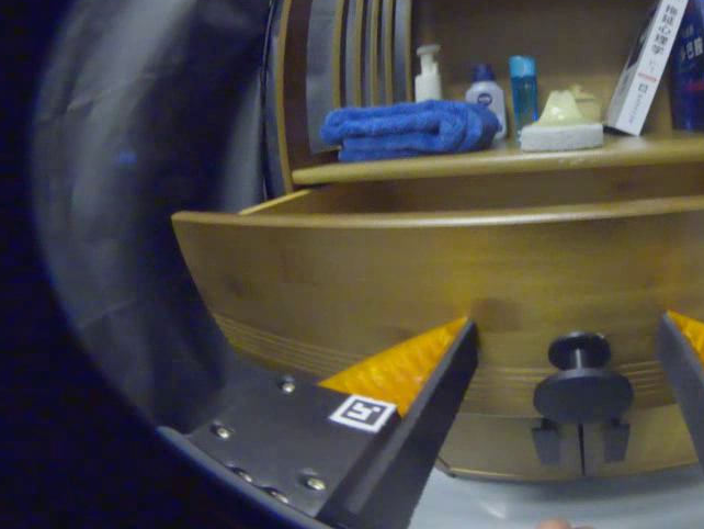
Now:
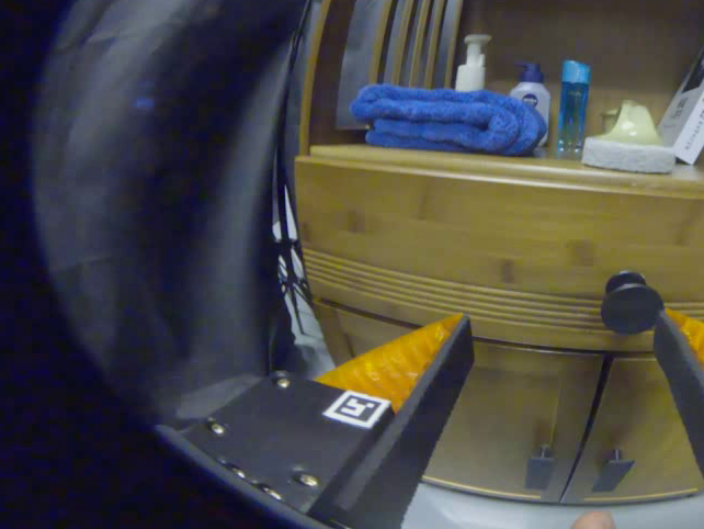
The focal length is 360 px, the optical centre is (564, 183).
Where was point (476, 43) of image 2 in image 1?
[427, 53]
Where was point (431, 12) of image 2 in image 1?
[381, 30]
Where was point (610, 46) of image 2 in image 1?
[554, 36]
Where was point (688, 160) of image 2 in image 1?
[632, 132]
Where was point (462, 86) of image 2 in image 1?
[420, 95]
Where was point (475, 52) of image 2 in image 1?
[428, 61]
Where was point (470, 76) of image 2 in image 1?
[427, 84]
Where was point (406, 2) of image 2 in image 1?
[354, 28]
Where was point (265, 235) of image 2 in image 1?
hidden
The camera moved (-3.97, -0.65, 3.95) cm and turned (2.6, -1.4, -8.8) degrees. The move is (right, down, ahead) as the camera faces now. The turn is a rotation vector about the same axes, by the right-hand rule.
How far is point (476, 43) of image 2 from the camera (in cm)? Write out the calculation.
Same point in image 1: (427, 53)
Lens distortion: too large to triangulate
Depth by eye ~ 49.5 cm
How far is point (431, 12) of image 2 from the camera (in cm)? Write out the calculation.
Same point in image 1: (381, 30)
Lens distortion: too large to triangulate
Depth by eye ~ 42.8 cm
